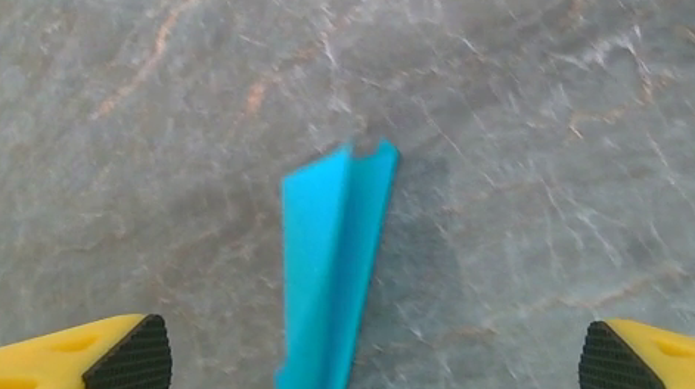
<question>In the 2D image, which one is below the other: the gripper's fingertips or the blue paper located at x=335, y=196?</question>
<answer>the gripper's fingertips</answer>
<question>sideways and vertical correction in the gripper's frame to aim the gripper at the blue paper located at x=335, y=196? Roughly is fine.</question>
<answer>left by 2 cm / down by 9 cm</answer>
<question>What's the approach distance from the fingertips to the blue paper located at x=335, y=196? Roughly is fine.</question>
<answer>18 cm</answer>
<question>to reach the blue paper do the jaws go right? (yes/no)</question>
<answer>no</answer>
